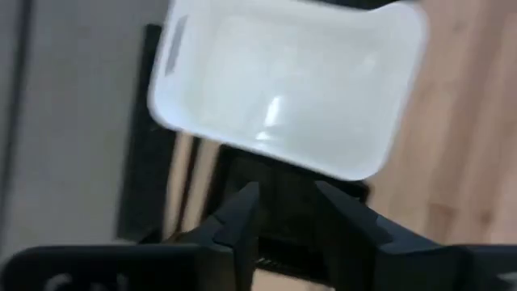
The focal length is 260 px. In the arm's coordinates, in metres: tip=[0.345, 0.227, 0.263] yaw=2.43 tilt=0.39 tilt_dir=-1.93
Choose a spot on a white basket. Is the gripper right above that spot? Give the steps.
White basket: pixel (291, 81)
Spot straight below the gripper: (295, 164)
Gap right in the image ≈ 0.000 m
Gap up in the image ≈ 0.082 m
Image right, in the arm's axes = (cos(yaw), sin(yaw)) = (cos(2.43), sin(2.43)) = (-0.757, 0.653)
Image up, in the arm's axes = (-sin(yaw), cos(yaw)) = (-0.653, -0.757)
Move = gap right × image right + gap up × image up = 0.000 × (-0.757, 0.653) + 0.082 × (-0.653, -0.757) = (-0.054, -0.062) m
Target = tip + move = (0.345, 0.227) + (-0.054, -0.062) = (0.291, 0.165) m
Distance to move = √((-0.054)² + (-0.062)²) = 0.082 m
Lined up (within 0.02 m)? 0.082 ≥ 0.02, so no
